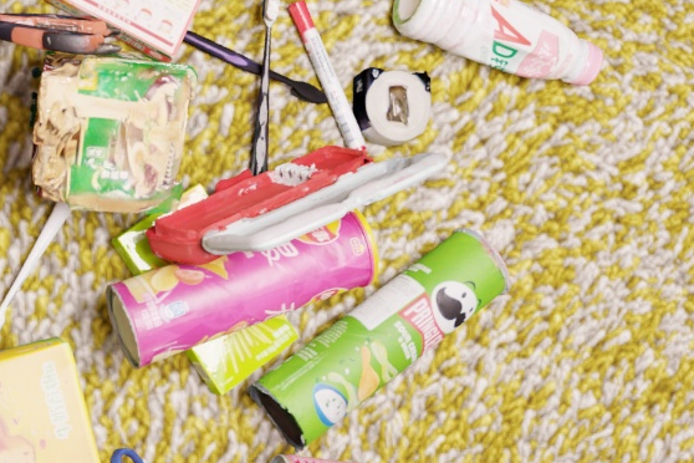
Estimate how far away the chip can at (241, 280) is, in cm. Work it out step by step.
Opposite edges: (114, 332), (374, 237)
Real size across the view: about 21.9 cm
Size in pixels = sqrt((374 - 114)^2 + (332 - 237)^2) = 277 px
Focal length: about 1140 px
Depth = focal length * real size / size in pixels = 1140 * 21.9 / 277 = 90.1 cm
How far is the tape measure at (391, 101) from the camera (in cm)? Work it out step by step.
Opposite edges: (391, 70), (391, 146)
Real size across the view: about 6.6 cm
Size in pixels = 146 - 70 = 76 px
Depth = focal length * real size / size in pixels = 1140 * 6.6 / 76 = 99.0 cm
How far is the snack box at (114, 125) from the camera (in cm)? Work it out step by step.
Opposite edges: (32, 133), (185, 133)
Real size across the view: about 11.7 cm
Size in pixels = 185 - 32 = 153 px
Depth = focal length * real size / size in pixels = 1140 * 11.7 / 153 = 87.2 cm
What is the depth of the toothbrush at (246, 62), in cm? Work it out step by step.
Opposite edges: (185, 34), (326, 102)
Real size across the view: about 13.3 cm
Size in pixels = sqrt((326 - 185)^2 + (102 - 34)^2) = 157 px
Depth = focal length * real size / size in pixels = 1140 * 13.3 / 157 = 96.6 cm
